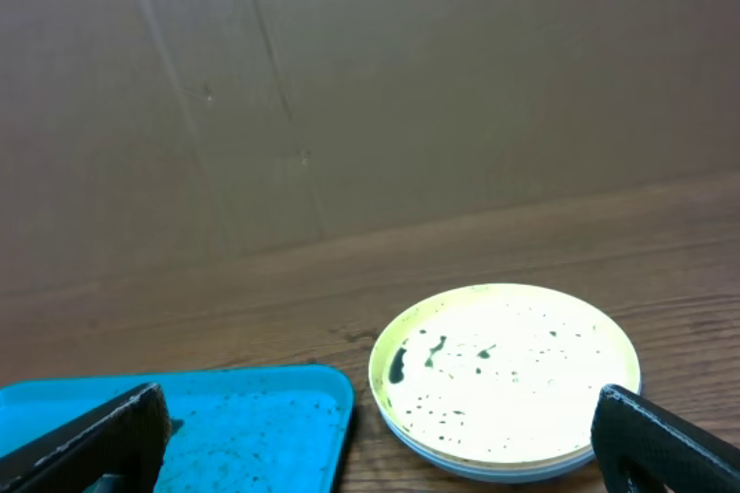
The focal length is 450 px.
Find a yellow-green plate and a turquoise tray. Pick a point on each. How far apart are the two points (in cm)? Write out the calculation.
Yellow-green plate: at (496, 358), depth: about 33.8 cm
Turquoise tray: at (259, 438), depth: about 33.3 cm
Offset in the image plane: about 18.9 cm
Depth offset = 33.8 - 33.3 = 0.5 cm
Straight-line distance = sqrt(offset in the image plane^2 + depth offset^2) = sqrt(18.9^2 + 0.5^2) = 18.9 cm
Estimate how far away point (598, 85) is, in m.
0.53
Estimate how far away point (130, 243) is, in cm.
69.1
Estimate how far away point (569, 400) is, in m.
0.29
